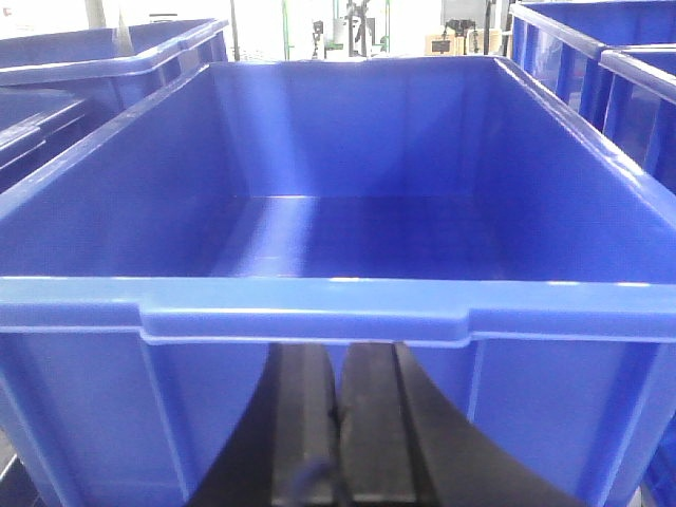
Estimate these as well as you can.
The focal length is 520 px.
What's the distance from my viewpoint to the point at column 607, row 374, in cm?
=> 21.1
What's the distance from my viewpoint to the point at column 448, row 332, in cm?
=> 19.3
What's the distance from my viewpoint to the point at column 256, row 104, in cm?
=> 62.9
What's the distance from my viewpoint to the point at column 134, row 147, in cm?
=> 42.0
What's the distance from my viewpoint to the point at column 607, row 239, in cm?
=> 30.4
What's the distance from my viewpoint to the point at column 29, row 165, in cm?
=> 42.0
